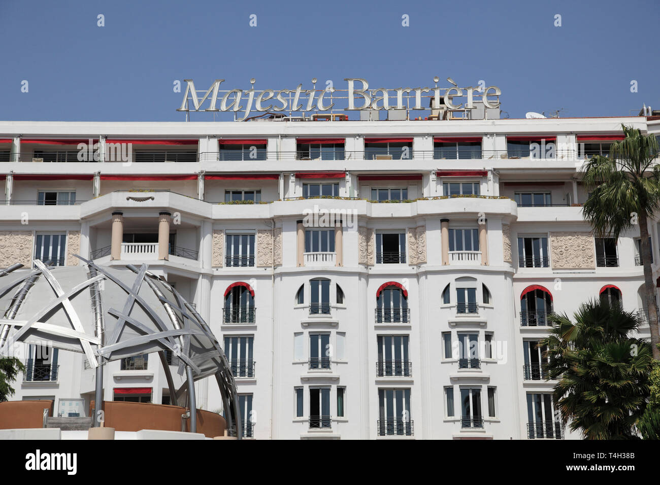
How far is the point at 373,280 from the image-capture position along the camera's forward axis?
4881 centimetres

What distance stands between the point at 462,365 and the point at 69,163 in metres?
27.6

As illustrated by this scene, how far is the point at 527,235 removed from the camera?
50.6 metres

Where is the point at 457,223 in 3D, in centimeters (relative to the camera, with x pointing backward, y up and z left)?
(-4897, 110, -754)

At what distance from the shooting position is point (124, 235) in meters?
50.7

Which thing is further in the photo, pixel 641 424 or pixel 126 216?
pixel 126 216

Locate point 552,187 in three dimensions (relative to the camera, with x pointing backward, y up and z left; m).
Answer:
(-53.41, 3.53, -14.40)

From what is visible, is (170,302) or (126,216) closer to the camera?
(170,302)

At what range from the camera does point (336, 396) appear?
45500 mm

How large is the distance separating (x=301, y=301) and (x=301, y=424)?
7029 millimetres

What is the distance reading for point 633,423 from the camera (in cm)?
2925

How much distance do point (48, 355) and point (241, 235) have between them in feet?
42.5

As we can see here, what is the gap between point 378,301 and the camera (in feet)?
159

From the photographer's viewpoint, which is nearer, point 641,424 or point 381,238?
point 641,424

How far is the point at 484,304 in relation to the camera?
46.9 meters

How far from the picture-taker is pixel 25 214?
4962cm

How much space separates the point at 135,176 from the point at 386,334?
1900cm

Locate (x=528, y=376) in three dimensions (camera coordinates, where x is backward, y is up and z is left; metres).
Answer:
(-47.16, -7.64, -11.32)

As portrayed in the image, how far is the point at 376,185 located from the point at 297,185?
5203 mm

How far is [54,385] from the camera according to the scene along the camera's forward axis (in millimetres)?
45688
